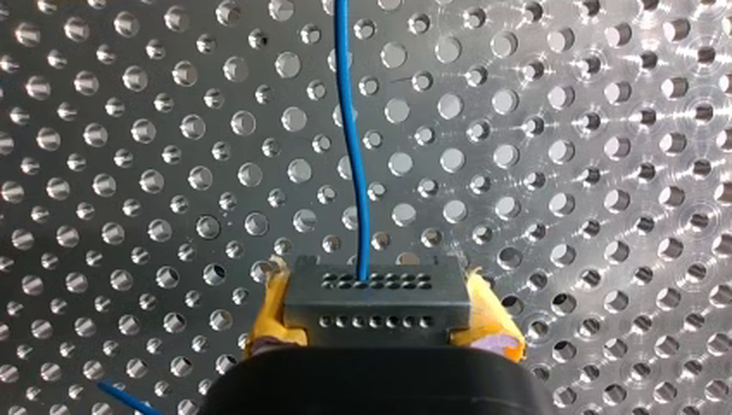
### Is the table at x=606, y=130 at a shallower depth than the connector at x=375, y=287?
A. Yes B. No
B.

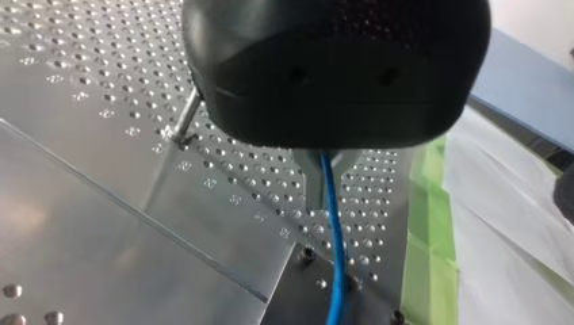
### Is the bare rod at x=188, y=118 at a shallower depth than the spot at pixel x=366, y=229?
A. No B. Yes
B.

